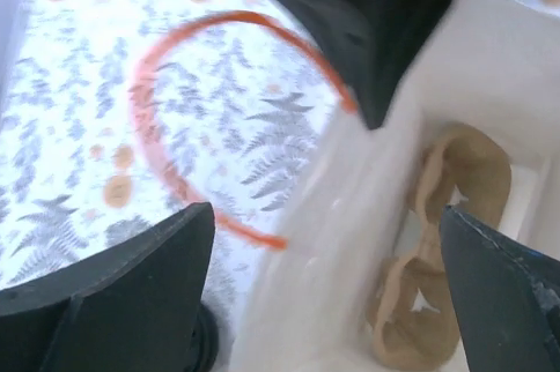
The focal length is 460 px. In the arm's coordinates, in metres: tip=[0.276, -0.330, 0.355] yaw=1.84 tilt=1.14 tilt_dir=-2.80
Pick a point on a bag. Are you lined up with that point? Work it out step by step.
Bag: pixel (545, 88)
Going straight down, the gripper lands at: (370, 252)
Gap right in the image ≈ 0.107 m
Gap up in the image ≈ 0.084 m
Image right, in the arm's axes = (cos(yaw), sin(yaw)) = (cos(1.84), sin(1.84)) = (-0.266, 0.964)
Image up, in the arm's axes = (-sin(yaw), cos(yaw)) = (-0.964, -0.266)
Move = gap right × image right + gap up × image up = 0.107 × (-0.266, 0.964) + 0.084 × (-0.964, -0.266) = (-0.109, 0.081) m
New position = tip + move = (0.276, -0.330) + (-0.109, 0.081) = (0.167, -0.249) m
Distance to move = √((-0.109)² + 0.081²) = 0.136 m
Lined up (within 0.02 m)? 0.136 ≥ 0.02, so no
